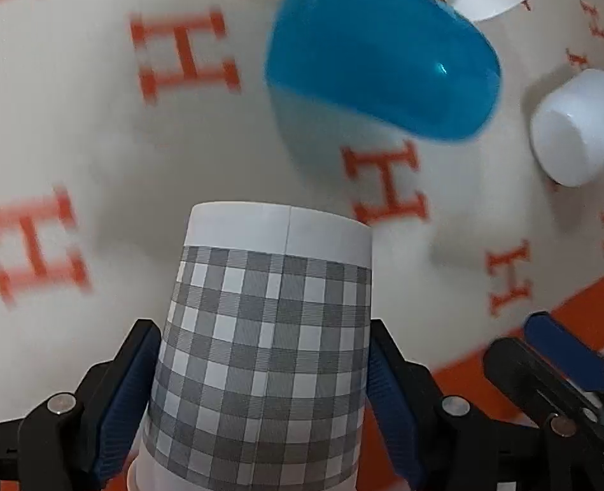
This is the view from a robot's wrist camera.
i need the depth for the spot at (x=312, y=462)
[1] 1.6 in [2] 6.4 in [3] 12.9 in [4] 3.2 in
4
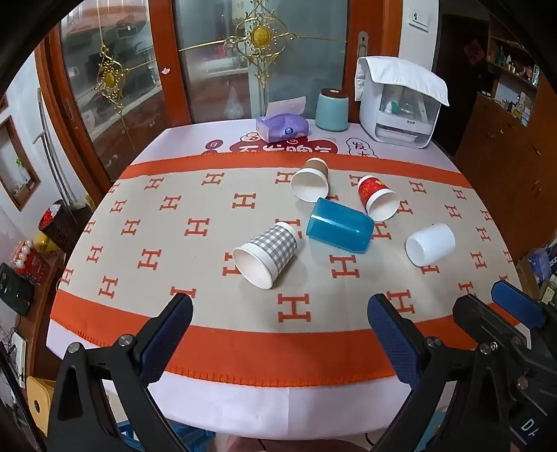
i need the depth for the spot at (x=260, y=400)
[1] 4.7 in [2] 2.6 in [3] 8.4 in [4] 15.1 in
3
